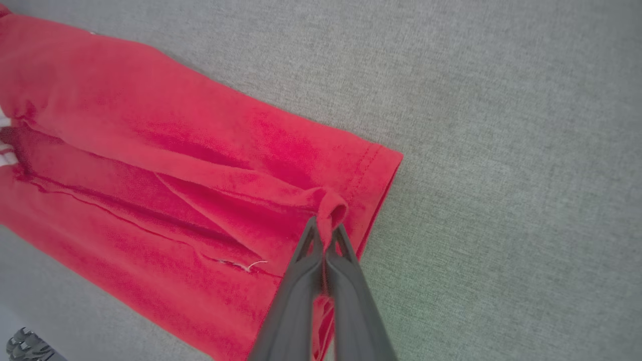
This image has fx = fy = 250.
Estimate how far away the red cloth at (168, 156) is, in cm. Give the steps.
True size ≈ 15.4 cm
Endpoints: (110, 293), (203, 75)
Apparent size = √((203 − 110)² + (293 − 75)²) = 237 px
Distance from the camera = focal length × true size ÷ apparent size = 250 × 15.4 ÷ 237 = 16.2 cm
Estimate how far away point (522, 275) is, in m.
0.12
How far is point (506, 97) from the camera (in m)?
0.14
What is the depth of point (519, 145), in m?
0.13
